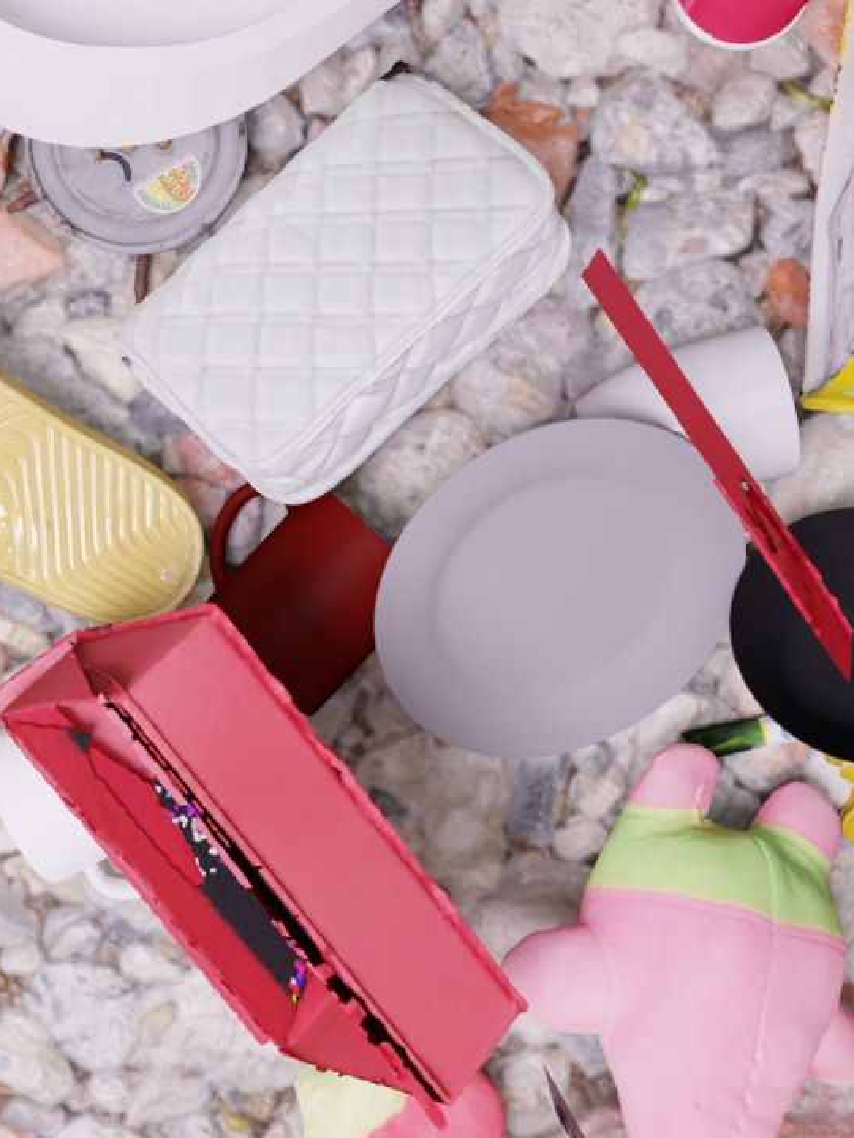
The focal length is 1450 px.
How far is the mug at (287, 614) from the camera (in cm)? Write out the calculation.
Edges: (309, 502), (309, 715)
Actual span ≈ 10.0 cm
Span in the image = 715 − 502 = 213 px
Depth = focal length × actual span ÷ span in the image = 1450 × 10.0 ÷ 213 = 68.1 cm
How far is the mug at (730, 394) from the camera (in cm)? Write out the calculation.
Edges: (574, 406), (796, 406)
Actual span ≈ 10.5 cm
Span in the image = 796 − 574 = 222 px
Depth = focal length × actual span ÷ span in the image = 1450 × 10.5 ÷ 222 = 68.6 cm
